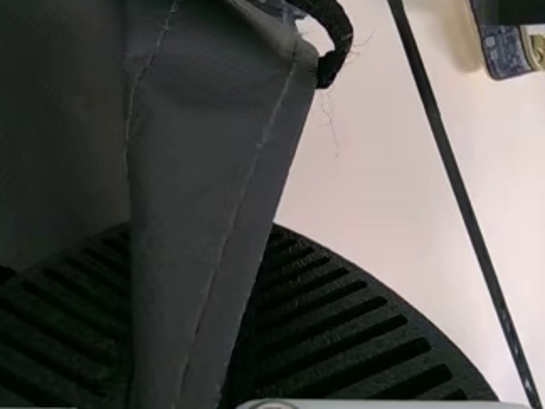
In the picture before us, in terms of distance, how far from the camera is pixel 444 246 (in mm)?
543

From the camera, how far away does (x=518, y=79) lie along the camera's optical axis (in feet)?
2.15

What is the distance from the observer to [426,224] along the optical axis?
535 millimetres

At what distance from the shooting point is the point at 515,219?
0.61 meters

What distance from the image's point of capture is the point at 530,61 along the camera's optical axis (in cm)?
58.2

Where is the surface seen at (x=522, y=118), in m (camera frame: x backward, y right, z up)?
(-0.648, 0.245, 0.085)

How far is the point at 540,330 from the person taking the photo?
60.6 centimetres

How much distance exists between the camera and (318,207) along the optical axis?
1.535 feet

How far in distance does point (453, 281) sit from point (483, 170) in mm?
115

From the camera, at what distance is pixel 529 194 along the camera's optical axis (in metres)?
0.63

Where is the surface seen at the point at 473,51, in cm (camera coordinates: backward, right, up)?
(-61.7, 18.9, 14.4)

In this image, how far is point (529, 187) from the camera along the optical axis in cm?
63.4

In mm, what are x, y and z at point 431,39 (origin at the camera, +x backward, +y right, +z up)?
(-582, 141, 147)

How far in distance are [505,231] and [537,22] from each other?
7.22 inches

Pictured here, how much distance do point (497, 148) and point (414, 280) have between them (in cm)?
17.7

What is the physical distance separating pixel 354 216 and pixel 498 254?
17.4 centimetres

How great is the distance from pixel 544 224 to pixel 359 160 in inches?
9.62
